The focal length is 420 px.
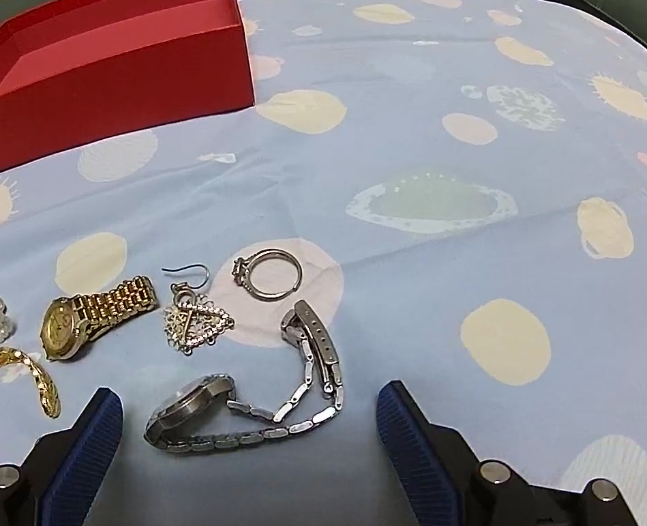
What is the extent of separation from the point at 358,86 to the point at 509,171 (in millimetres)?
100

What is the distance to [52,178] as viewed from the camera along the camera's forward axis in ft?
0.624

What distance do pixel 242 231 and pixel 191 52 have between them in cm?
10.0

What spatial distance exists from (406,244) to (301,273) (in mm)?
42

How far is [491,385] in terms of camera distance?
0.125 m

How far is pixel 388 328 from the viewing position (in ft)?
0.452

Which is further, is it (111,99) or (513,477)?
(111,99)

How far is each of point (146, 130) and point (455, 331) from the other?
0.187m

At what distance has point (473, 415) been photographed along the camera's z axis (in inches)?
4.69

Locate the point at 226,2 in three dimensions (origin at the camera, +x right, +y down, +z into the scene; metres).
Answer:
(-0.082, -0.253, 0.342)

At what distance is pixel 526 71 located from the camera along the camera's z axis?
25.3 centimetres

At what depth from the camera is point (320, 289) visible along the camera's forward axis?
147 mm

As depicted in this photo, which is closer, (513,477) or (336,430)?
(513,477)

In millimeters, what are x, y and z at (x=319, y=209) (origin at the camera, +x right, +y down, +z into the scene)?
(-1, -22, 170)

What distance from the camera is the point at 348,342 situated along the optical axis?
135mm

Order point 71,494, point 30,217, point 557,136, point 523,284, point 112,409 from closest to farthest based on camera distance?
point 71,494 < point 112,409 < point 523,284 < point 30,217 < point 557,136

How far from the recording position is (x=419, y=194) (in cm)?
17.6

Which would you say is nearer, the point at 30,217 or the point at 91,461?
the point at 91,461

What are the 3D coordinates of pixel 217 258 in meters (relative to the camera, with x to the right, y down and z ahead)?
(-0.040, -0.002, 0.156)

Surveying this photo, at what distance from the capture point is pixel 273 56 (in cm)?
25.8

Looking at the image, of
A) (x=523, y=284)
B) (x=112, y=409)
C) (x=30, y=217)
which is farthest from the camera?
(x=30, y=217)

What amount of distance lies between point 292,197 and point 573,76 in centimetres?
25.3

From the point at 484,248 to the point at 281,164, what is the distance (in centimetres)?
9.6
